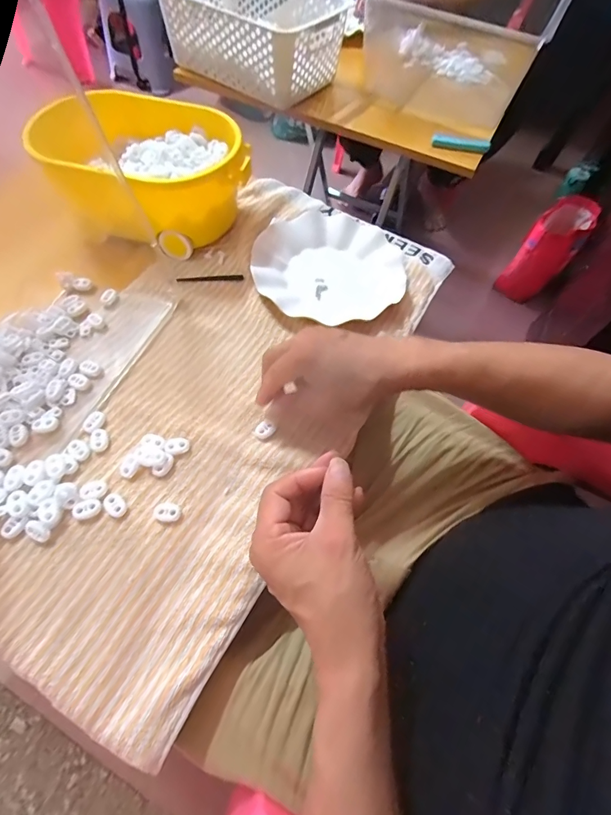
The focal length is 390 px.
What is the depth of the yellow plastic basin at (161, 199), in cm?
48.0
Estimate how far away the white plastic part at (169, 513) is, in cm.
33.9
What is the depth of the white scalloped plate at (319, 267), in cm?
48.7
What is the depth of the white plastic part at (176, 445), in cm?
36.7
